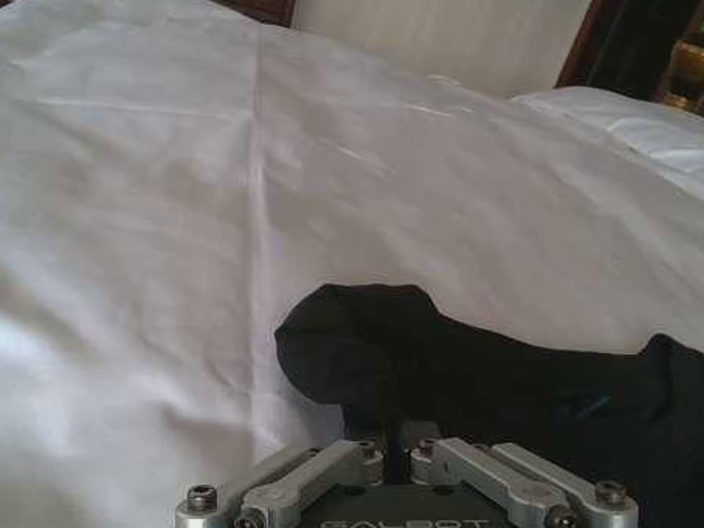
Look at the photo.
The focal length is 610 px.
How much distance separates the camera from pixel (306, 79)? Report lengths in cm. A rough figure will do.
approx. 78 cm

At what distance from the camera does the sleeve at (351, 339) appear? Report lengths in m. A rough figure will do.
approx. 0.24 m

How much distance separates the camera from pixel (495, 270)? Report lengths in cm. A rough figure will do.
approx. 42 cm

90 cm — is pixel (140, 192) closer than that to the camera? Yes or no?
yes

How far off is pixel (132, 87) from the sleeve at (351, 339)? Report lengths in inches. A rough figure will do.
approx. 16 in

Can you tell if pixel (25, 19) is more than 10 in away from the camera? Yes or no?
yes

